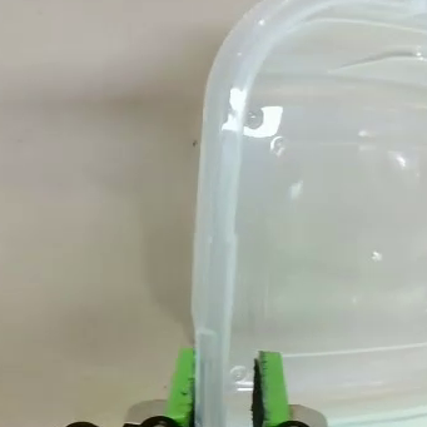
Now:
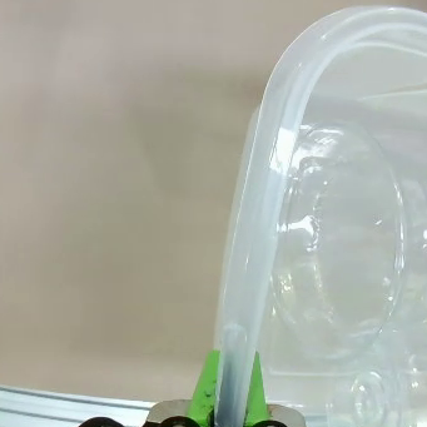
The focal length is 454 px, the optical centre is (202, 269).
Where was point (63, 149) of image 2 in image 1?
out of view
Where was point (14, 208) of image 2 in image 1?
out of view
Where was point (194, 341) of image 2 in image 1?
out of view
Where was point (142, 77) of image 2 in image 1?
out of view
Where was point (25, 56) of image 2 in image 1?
out of view
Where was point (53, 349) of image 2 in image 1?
out of view
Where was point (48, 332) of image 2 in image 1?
out of view
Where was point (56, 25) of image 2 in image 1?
out of view
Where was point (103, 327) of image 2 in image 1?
out of view
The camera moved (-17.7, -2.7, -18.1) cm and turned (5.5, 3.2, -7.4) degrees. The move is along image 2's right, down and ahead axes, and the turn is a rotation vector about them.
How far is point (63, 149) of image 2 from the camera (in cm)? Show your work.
Same point in image 1: out of view, so can't triangulate
Depth ~ 30.3 cm
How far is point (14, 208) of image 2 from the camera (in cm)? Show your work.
Same point in image 1: out of view, so can't triangulate
Depth ~ 30.8 cm
